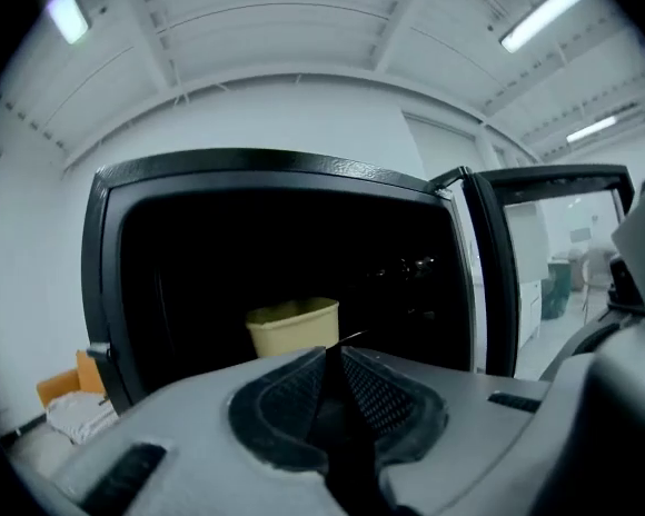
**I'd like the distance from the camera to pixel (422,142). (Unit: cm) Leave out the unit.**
141.2

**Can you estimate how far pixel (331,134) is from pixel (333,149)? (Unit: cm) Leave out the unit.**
15.4

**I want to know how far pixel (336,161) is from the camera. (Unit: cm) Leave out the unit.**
11.5

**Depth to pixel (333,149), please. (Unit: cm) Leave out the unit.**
106.3

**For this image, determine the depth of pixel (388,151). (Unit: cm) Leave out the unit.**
113.4

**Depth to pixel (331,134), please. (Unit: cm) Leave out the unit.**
108.1

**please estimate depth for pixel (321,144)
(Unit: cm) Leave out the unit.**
105.9

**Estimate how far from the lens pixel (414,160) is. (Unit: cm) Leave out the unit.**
116.9

